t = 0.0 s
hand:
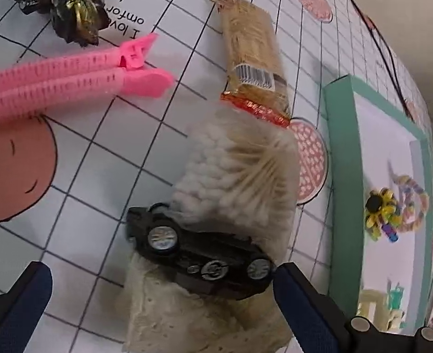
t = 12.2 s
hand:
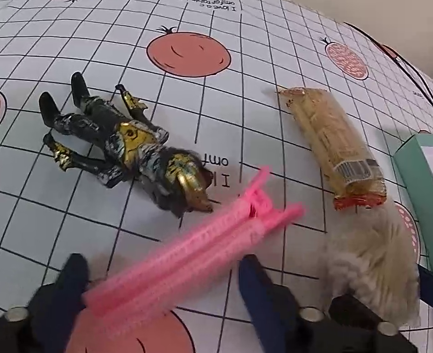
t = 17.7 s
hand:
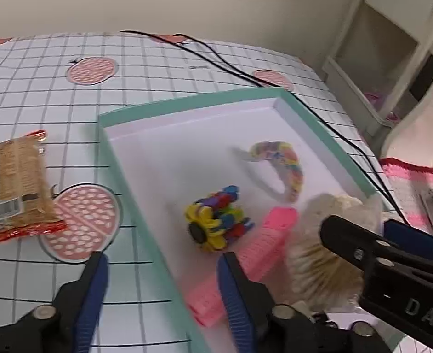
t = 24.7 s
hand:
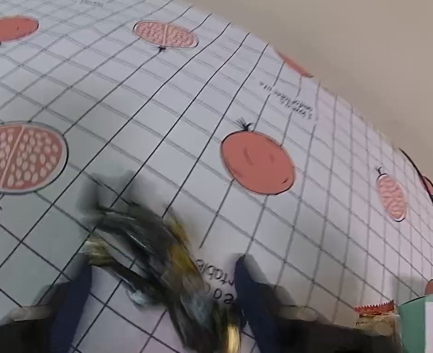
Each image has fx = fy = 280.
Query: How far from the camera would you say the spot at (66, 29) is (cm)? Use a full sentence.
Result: As far as I can tell, the spot at (66, 29) is 23.4 centimetres from the camera.
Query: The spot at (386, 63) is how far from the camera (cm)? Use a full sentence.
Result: The distance between the camera and the spot at (386, 63) comes out to 34.0 centimetres.
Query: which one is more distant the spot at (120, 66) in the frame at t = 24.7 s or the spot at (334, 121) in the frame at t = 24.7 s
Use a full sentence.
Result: For the spot at (120, 66) in the frame at t = 24.7 s versus the spot at (334, 121) in the frame at t = 24.7 s, the deeper object is the spot at (334, 121) in the frame at t = 24.7 s.
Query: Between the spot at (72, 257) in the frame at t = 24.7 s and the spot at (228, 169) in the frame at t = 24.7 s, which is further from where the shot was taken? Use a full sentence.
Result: Seen from the camera, of the spot at (228, 169) in the frame at t = 24.7 s and the spot at (72, 257) in the frame at t = 24.7 s the further one is the spot at (228, 169) in the frame at t = 24.7 s.
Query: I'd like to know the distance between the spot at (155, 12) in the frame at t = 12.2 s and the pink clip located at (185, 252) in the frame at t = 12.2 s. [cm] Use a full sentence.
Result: Taking depth into account, the spot at (155, 12) in the frame at t = 12.2 s and the pink clip located at (185, 252) in the frame at t = 12.2 s are 23.2 centimetres apart.
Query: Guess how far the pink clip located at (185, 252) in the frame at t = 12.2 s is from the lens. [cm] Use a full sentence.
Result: The z-distance from the camera to the pink clip located at (185, 252) in the frame at t = 12.2 s is 11.0 centimetres.
